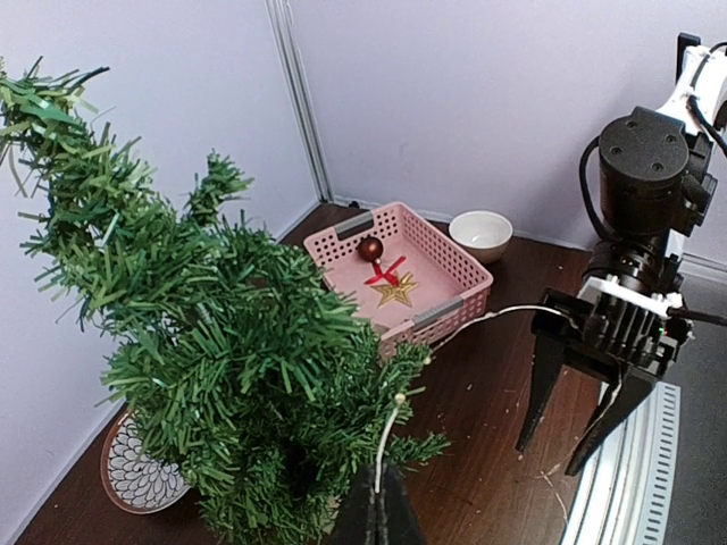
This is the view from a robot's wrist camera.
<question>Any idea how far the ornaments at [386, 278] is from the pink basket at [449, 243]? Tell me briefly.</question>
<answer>As the crow flies, the ornaments at [386, 278] to the pink basket at [449, 243] is 0.136 meters.</answer>
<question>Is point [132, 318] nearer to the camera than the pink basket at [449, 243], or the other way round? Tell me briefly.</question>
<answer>Of the pink basket at [449, 243] and point [132, 318], the lower depth value goes to point [132, 318].</answer>
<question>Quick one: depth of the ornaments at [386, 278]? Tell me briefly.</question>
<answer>The ornaments at [386, 278] sits 0.697 meters from the camera.</answer>
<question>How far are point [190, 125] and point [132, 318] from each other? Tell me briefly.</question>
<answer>The distance of point [190, 125] from point [132, 318] is about 0.635 meters.</answer>
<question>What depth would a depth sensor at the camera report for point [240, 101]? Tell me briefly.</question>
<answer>Along the camera's viewing axis, point [240, 101] is 0.703 meters out.</answer>
